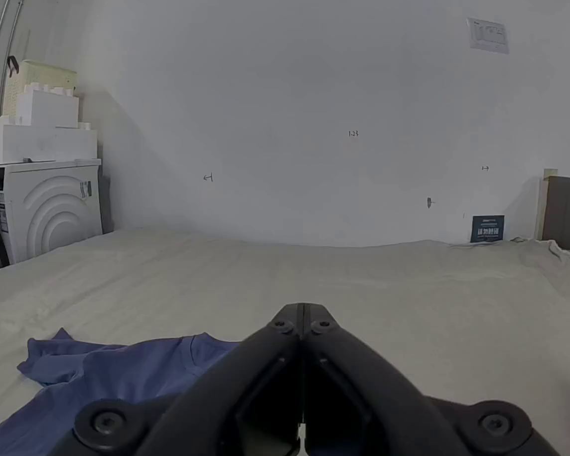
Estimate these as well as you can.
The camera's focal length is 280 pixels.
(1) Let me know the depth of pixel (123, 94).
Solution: 123.1 centimeters
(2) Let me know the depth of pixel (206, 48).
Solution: 110.1 centimeters
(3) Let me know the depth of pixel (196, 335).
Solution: 47.7 centimeters
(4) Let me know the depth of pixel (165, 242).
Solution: 109.1 centimeters
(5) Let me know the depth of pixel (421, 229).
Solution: 112.9 centimeters
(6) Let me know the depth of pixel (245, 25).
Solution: 104.5 centimeters
